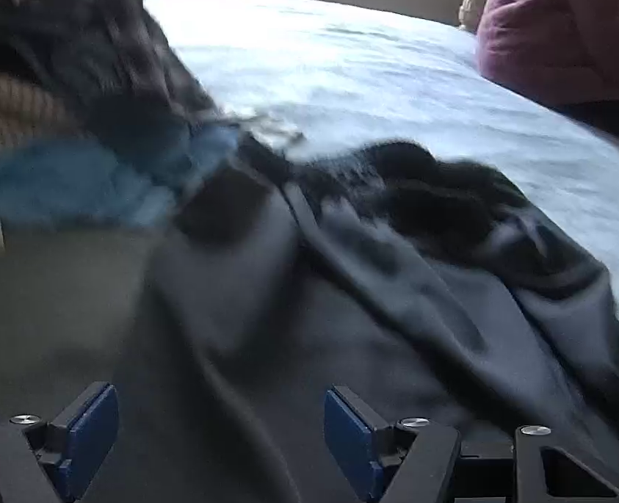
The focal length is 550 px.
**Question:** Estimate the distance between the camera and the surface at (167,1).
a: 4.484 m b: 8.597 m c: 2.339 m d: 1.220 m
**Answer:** d

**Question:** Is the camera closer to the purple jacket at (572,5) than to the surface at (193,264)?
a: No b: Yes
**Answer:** a

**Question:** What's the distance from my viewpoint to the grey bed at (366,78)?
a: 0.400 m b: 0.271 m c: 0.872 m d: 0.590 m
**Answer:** c

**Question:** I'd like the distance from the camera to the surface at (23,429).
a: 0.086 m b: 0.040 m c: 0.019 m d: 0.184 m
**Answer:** a

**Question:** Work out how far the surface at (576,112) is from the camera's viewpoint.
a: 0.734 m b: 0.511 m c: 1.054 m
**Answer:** c

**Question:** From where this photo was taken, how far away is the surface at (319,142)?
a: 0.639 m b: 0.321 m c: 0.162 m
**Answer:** a

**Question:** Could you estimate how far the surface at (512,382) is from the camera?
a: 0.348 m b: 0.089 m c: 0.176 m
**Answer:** a

